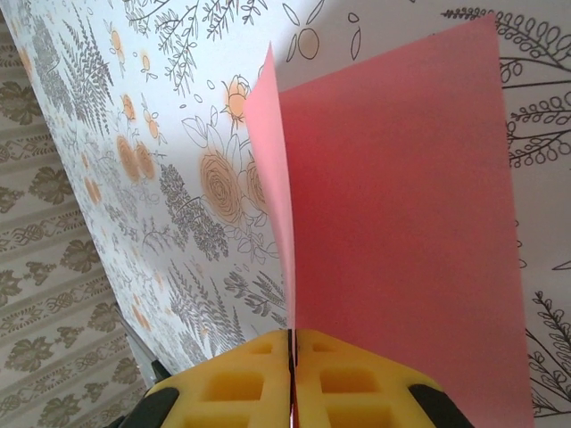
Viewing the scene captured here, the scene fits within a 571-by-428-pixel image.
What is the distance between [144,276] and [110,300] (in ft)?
1.224

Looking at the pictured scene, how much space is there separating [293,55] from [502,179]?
0.246ft

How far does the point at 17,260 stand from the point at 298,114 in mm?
677

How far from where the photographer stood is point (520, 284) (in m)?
0.088

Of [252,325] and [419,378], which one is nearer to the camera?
[419,378]

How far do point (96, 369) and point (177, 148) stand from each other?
2.278 feet

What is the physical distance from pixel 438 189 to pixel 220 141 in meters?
0.110

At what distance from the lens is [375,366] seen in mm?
70

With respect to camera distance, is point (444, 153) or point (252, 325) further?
point (252, 325)

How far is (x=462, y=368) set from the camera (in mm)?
110

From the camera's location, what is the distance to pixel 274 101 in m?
0.115

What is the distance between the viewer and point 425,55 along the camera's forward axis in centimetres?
8.5

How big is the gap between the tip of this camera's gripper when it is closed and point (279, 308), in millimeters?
95

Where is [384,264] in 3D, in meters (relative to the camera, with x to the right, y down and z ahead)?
(0.033, 0.017, 0.119)

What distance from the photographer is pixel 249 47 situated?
0.132 metres

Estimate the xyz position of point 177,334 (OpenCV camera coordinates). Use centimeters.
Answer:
(-12.4, 13.5, 38.7)

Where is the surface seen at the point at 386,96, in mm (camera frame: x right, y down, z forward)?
(27, -33, 97)

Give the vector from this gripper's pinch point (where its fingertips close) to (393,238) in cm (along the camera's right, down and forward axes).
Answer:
(3.3, -2.8, 1.9)

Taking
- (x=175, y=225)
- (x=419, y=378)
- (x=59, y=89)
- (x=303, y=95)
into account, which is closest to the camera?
(x=419, y=378)

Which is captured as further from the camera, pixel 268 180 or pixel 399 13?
pixel 268 180

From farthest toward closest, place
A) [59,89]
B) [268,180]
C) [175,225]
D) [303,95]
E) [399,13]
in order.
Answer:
[59,89] → [175,225] → [268,180] → [303,95] → [399,13]

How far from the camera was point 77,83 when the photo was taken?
1.084 feet

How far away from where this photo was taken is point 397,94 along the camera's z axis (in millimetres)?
94

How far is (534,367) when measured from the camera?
0.093 meters

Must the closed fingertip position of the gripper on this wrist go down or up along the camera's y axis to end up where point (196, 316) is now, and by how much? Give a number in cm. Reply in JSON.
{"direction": "down", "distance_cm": 5.5}

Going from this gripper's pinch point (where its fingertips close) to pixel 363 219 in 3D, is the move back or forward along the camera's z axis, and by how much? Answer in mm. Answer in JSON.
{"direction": "forward", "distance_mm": 26}

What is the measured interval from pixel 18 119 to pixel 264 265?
61.0cm
